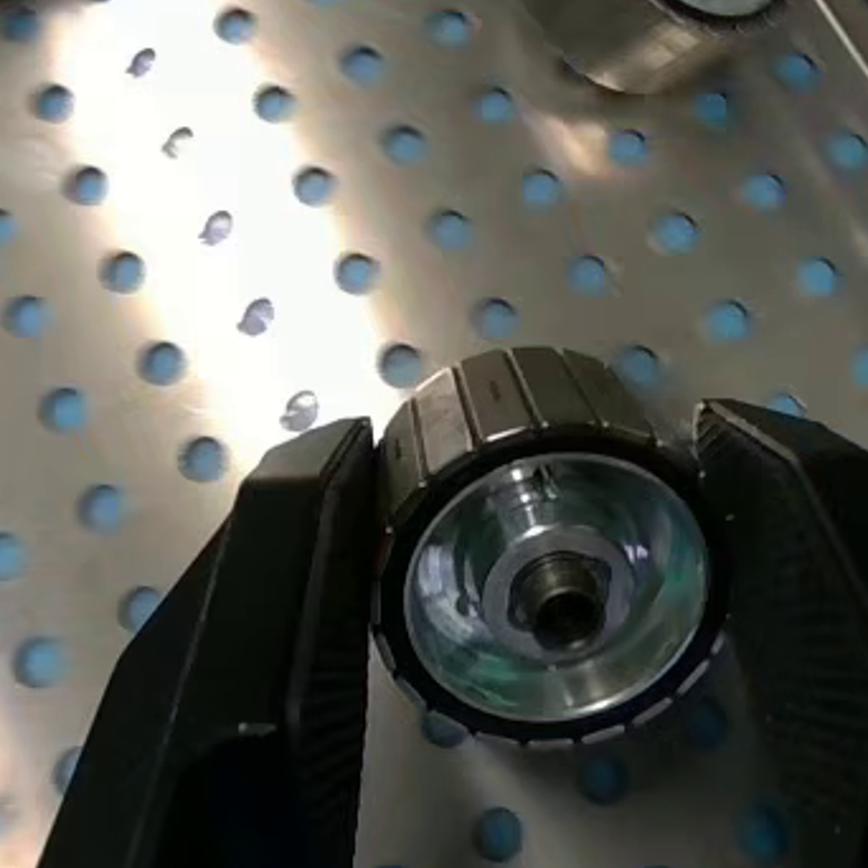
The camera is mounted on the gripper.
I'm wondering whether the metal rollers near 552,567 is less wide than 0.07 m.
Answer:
Yep
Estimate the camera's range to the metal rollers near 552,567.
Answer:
97 mm
